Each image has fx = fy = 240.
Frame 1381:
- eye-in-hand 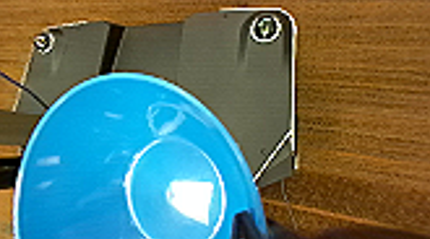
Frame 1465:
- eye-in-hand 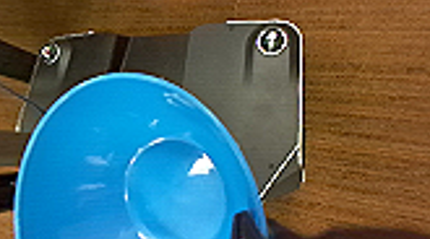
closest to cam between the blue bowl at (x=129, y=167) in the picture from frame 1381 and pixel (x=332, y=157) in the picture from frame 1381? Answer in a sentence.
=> Between the blue bowl at (x=129, y=167) in the picture from frame 1381 and pixel (x=332, y=157) in the picture from frame 1381, the one more in the foreground is the blue bowl at (x=129, y=167) in the picture from frame 1381.
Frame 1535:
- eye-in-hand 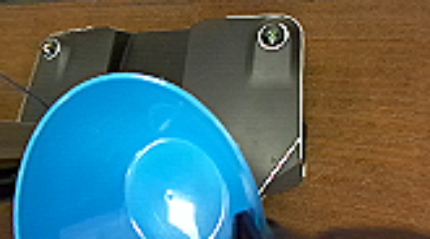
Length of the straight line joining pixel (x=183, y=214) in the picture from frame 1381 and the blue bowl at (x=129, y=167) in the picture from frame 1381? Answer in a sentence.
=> The real-world distance between pixel (x=183, y=214) in the picture from frame 1381 and the blue bowl at (x=129, y=167) in the picture from frame 1381 is approximately 58 millimeters.
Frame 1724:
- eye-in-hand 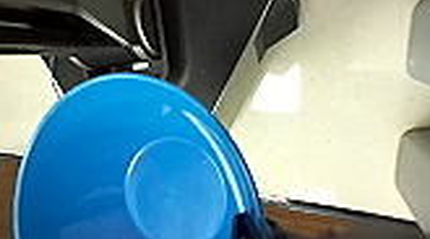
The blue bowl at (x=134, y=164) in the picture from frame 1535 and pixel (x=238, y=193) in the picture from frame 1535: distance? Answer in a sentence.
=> The distance separating the blue bowl at (x=134, y=164) in the picture from frame 1535 and pixel (x=238, y=193) in the picture from frame 1535 is roughly 98 millimeters.
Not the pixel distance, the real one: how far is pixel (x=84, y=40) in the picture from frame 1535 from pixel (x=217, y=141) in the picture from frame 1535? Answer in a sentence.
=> Measured in 3D, the distance from pixel (x=84, y=40) in the picture from frame 1535 to pixel (x=217, y=141) in the picture from frame 1535 is 583 millimeters.
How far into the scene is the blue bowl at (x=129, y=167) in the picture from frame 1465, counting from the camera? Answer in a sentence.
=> The distance from the camera to the blue bowl at (x=129, y=167) in the picture from frame 1465 is 189 millimeters.
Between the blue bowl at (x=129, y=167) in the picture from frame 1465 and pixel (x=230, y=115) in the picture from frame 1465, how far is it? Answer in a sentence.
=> In the real scene, pixel (x=230, y=115) in the picture from frame 1465 and the blue bowl at (x=129, y=167) in the picture from frame 1465 are separated by 270 millimeters, point to point.
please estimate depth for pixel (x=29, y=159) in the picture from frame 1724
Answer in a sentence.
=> Seen from the camera, pixel (x=29, y=159) in the picture from frame 1724 lies at a depth of 173 millimeters.
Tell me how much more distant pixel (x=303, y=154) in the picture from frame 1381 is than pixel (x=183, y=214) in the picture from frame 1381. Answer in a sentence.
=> The depth gap between pixel (x=183, y=214) in the picture from frame 1381 and the farther pixel (x=303, y=154) in the picture from frame 1381 is 379 millimeters.
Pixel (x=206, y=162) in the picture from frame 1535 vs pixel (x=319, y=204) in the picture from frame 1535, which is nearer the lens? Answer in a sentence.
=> Of pixel (x=319, y=204) in the picture from frame 1535 and pixel (x=206, y=162) in the picture from frame 1535, the one nearer the lens is pixel (x=206, y=162) in the picture from frame 1535.
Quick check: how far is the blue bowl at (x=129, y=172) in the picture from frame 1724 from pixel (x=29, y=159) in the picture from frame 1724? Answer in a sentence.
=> The straight-line distance between the blue bowl at (x=129, y=172) in the picture from frame 1724 and pixel (x=29, y=159) in the picture from frame 1724 is 72 millimeters.
